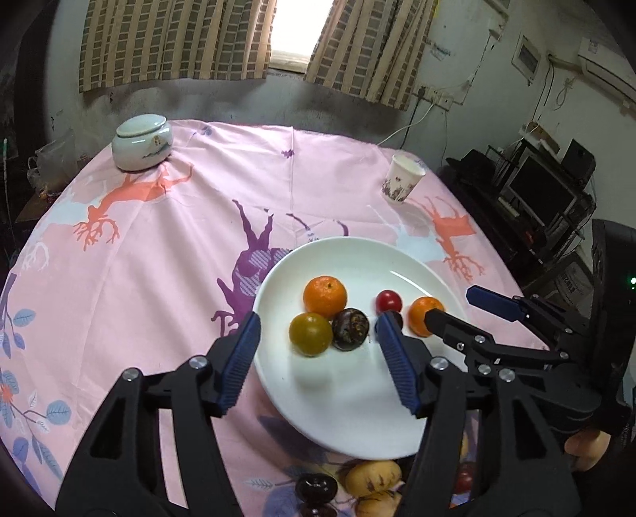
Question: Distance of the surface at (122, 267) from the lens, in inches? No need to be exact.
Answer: The camera is 9in from the surface at (122, 267).

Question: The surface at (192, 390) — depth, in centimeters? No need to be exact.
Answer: 6cm, roughly.

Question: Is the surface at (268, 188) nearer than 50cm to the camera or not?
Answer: yes

